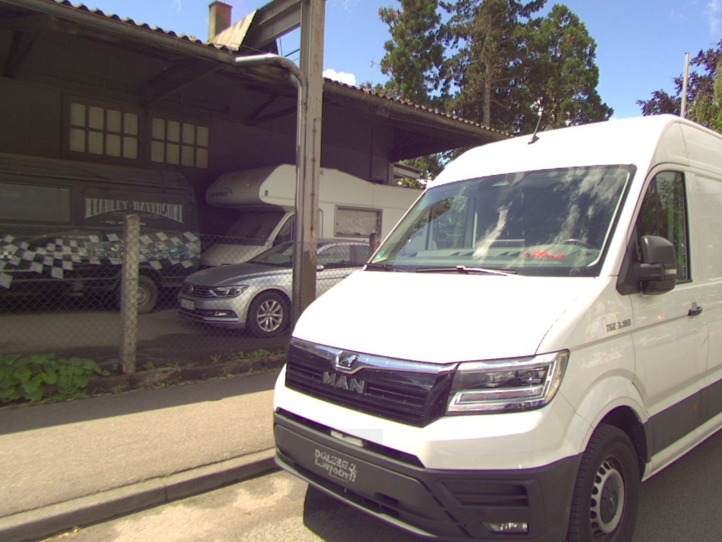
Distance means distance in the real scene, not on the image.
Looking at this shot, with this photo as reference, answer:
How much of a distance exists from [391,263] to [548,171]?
119 centimetres

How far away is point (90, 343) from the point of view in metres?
7.00

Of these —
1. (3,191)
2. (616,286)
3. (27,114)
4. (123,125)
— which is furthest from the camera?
(123,125)

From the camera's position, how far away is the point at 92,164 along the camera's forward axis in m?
9.12

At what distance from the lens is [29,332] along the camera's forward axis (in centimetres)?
730

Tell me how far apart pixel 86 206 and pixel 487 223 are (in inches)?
266

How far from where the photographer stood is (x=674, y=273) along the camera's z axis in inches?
138

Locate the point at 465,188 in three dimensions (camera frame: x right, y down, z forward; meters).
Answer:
(0.82, -0.61, 4.27)

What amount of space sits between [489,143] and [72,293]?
7.31 m

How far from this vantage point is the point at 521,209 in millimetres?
4618

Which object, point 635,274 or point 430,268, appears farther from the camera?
point 430,268

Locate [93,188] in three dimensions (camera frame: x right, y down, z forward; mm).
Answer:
(-4339, -1302, 9003)

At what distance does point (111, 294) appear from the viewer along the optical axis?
10.0 m

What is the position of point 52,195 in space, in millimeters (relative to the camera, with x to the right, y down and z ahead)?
(-4780, -1139, 8591)

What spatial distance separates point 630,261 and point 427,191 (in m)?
1.89

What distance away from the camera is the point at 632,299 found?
293 cm

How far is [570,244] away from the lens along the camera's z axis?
122 inches

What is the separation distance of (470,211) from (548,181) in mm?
1116

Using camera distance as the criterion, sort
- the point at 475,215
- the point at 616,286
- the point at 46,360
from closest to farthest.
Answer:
the point at 616,286, the point at 475,215, the point at 46,360

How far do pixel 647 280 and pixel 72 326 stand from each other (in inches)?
299

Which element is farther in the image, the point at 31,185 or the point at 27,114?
the point at 27,114

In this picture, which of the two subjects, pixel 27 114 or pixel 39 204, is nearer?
pixel 39 204

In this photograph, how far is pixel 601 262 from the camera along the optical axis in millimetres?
2891
